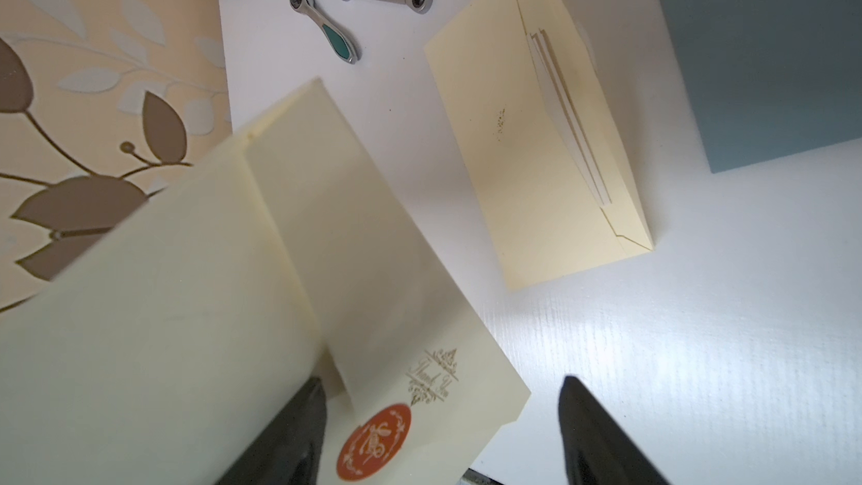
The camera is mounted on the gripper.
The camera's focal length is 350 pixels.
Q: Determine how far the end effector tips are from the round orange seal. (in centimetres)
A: The gap between the jaw tips and the round orange seal is about 3.3 centimeters.
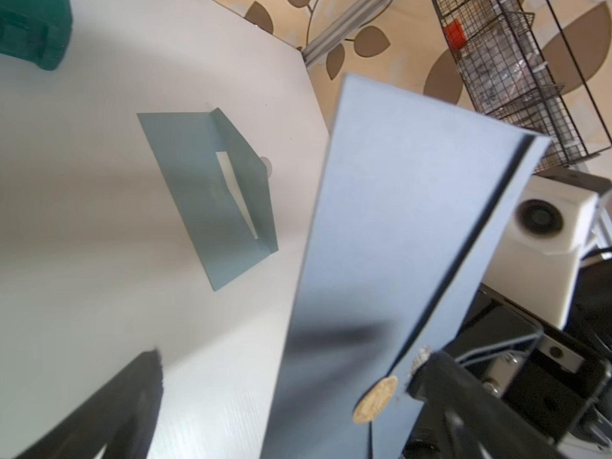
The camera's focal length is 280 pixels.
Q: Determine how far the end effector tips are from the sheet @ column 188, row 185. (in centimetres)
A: The gap between the jaw tips and the sheet @ column 188, row 185 is about 29.8 centimeters.
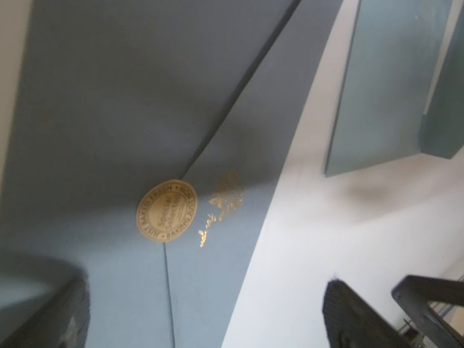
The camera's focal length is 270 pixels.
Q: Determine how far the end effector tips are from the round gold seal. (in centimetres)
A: The gap between the jaw tips and the round gold seal is about 3.2 centimeters.
